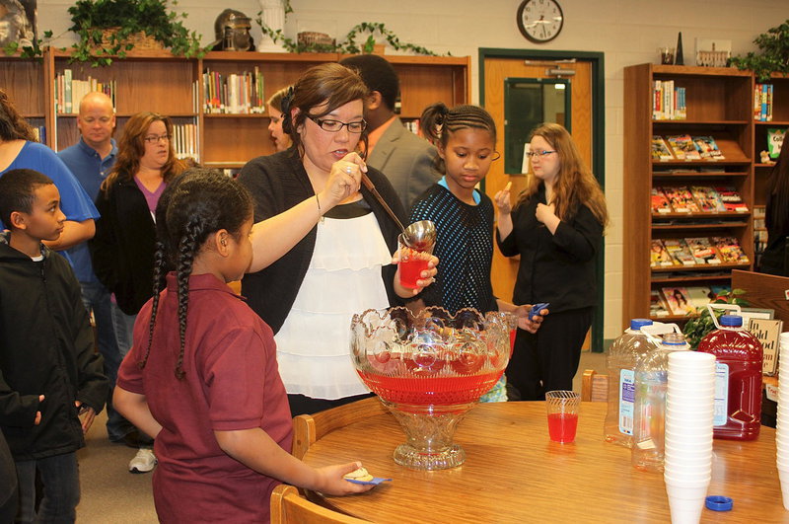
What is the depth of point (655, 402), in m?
1.477
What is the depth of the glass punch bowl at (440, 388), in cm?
145.6
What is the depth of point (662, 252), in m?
6.504
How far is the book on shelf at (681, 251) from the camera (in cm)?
654.7
